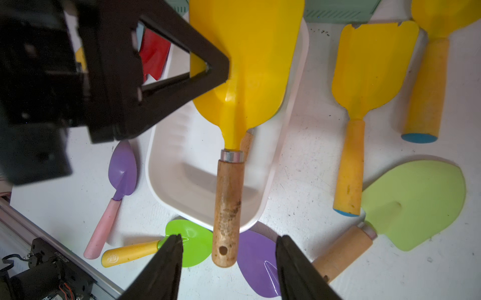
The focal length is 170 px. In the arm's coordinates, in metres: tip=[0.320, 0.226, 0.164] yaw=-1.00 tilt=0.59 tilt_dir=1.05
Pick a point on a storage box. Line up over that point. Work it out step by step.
Storage box: at (182, 181)
Spot straight below the gripper: (260, 200)
Error right in the picture ~ -0.131 m
Error up in the picture ~ 0.013 m
Picture right, in the arm's axes = (cos(yaw), sin(yaw)) = (cos(-1.00), sin(-1.00)) = (0.540, -0.841)
Picture up, in the arm's axes = (-sin(yaw), cos(yaw)) = (0.841, 0.540)
Move = error right * picture right + error up * picture up = -0.131 * (0.540, -0.841) + 0.013 * (0.841, 0.540) = (-0.060, 0.117) m
Target = tip + move = (0.320, 0.226) + (-0.060, 0.117) = (0.260, 0.343) m
Distance to move = sqrt((-0.060)**2 + 0.117**2) = 0.131 m
Lined up already (within 0.02 m)? 0.131 >= 0.02, so no
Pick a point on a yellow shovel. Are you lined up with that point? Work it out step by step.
Yellow shovel: at (247, 64)
Spot straight below the gripper: (260, 200)
Error right in the picture ~ 0.002 m
Error up in the picture ~ 0.112 m
Picture right, in the arm's axes = (cos(yaw), sin(yaw)) = (cos(-1.00), sin(-1.00)) = (0.540, -0.841)
Picture up, in the arm's axes = (-sin(yaw), cos(yaw)) = (0.841, 0.540)
Move = error right * picture right + error up * picture up = 0.002 * (0.540, -0.841) + 0.112 * (0.841, 0.540) = (0.095, 0.059) m
Target = tip + move = (0.320, 0.226) + (0.095, 0.059) = (0.415, 0.285) m
Distance to move = sqrt(0.095**2 + 0.059**2) = 0.112 m
Lined up (within 0.02 m)? 0.112 >= 0.02, so no
